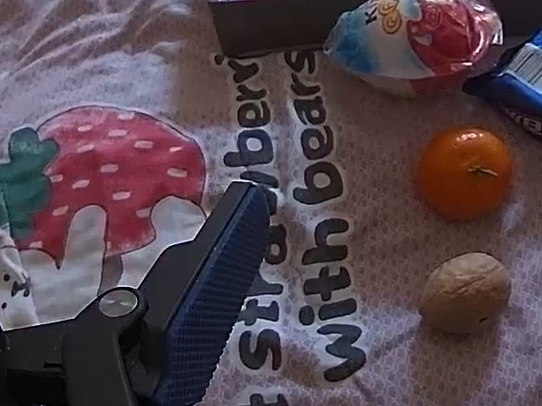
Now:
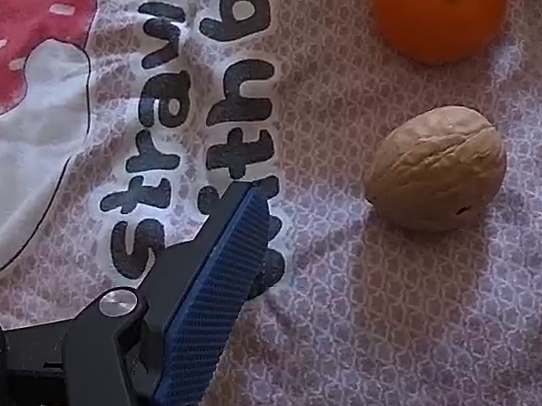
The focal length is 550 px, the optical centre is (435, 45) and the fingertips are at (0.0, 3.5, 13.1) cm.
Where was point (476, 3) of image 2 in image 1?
[490, 181]
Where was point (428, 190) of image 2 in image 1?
[460, 309]
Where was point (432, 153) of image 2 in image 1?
[464, 286]
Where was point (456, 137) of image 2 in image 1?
[479, 275]
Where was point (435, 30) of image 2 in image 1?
[462, 199]
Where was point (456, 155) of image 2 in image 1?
[479, 286]
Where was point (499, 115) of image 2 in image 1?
[506, 253]
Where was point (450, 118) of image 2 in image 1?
[474, 263]
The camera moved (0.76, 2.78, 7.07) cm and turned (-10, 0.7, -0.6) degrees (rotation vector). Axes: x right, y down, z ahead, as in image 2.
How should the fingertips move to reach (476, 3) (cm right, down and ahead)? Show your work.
Same point in image 1: (490, 181)
Lens distortion: small
Without the rotation = (490, 181) rotated by (10, -0.7, 0.6) degrees = (481, 83)
Disparity in y = 83 - 3 = 80 px
Pixels from centre = 83 - 45 = 38 px
Depth = (focal length * move down - pixels from centre * move ahead) / disparity = (550 * 2.78 - 38 * 7.07) / 80 = (1529 - 268.66) / 80 = 1260.34 / 80 = 15.8 cm
Right of the camera = (x - centre x) * depth / focal length = (476 - 435) * 15.8 / 550 = 1.2 cm
Down from the camera = (y - centre y) * depth / focal length = (3 - 45) * 15.8 / 550 = -1.2 cm
Offset = (right, down, depth) - fingertips = (1.2, -1.2, 15.8) - (0.0, 3.5, 13.1) = (1.2, -4.7, 2.7) cm
Between the fingers? no
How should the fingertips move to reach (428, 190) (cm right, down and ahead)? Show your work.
Same point in image 1: (460, 309)
Lens distortion: too large to triangulate
Depth ≈ 12.1 cm
Right of the camera = (x - centre x) * depth / focal length = (428 - 435) * 12.1 / 550 = -0.2 cm
Down from the camera = (y - centre y) * depth / focal length = (190 - 45) * 12.1 / 550 = 3.2 cm
Offset = (right, down, depth) - fingertips = (-0.2, 3.2, 12.1) - (0.0, 3.5, 13.1) = (-0.2, -0.3, -1.0) cm
Between the fingers? yes
